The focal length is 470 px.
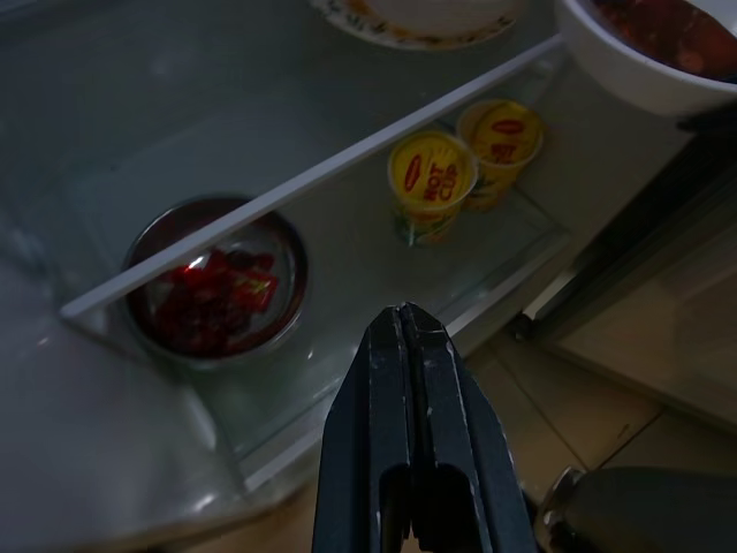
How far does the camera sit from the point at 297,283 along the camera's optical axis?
403 mm

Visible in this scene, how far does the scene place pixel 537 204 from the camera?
1.796 feet

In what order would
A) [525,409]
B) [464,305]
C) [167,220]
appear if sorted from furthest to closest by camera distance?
[525,409] > [464,305] > [167,220]

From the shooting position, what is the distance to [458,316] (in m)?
0.516

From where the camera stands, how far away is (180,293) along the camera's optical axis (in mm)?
382

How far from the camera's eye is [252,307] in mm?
399

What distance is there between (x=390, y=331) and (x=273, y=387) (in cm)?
40.6

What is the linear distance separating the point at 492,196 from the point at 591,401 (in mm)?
579

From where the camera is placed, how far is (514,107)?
1.446ft

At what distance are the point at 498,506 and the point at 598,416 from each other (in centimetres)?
91.7

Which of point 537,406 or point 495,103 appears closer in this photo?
point 495,103

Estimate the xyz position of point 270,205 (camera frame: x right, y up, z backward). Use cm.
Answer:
(-6.4, 4.4, -29.4)

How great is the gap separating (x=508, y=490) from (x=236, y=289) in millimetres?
358

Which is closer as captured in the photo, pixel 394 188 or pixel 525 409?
pixel 394 188

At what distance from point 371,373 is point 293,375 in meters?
0.416

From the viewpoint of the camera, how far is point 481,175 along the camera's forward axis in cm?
43.9

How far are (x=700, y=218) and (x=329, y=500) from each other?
19.47 inches

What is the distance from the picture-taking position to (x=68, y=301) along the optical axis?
262mm

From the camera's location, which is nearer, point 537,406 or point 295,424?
point 295,424

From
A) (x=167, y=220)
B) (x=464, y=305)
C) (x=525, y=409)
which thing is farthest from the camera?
(x=525, y=409)

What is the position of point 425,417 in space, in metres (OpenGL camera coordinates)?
(0.008, -0.022, -0.073)

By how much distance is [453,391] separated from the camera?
0.251 ft

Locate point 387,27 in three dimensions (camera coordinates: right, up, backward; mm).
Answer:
(9, 154, -290)
